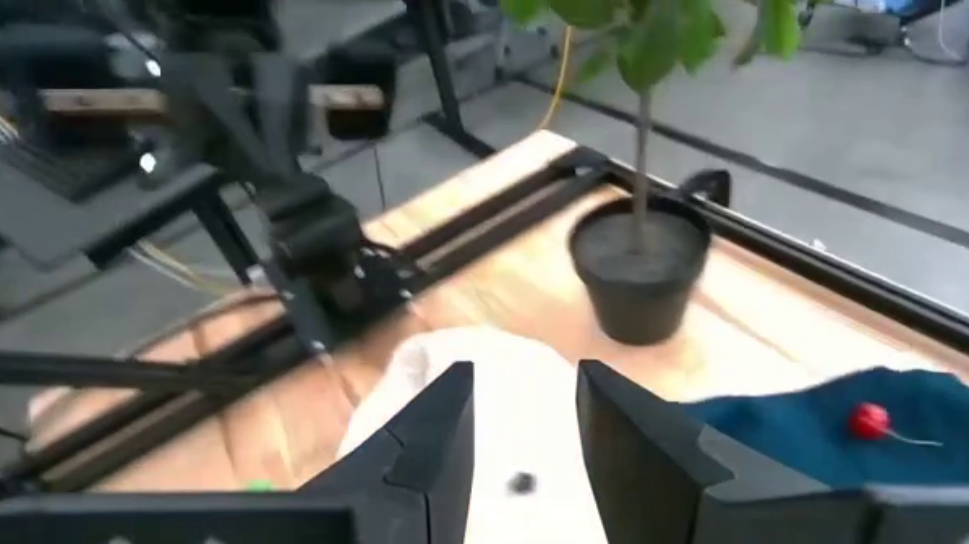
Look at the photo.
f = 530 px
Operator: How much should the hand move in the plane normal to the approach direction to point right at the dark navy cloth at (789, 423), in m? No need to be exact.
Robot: Move the gripper 0.21 m to the right and 0.17 m down.
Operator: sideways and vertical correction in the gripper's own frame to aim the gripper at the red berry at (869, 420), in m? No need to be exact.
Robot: To line the gripper up with the red berry at (869, 420) in its own frame, it should move 0.27 m to the right and 0.16 m down.
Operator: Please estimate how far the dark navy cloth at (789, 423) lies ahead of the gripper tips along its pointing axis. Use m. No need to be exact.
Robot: I'd say 0.23 m.
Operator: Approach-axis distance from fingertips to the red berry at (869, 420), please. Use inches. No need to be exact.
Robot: Something like 9 in.
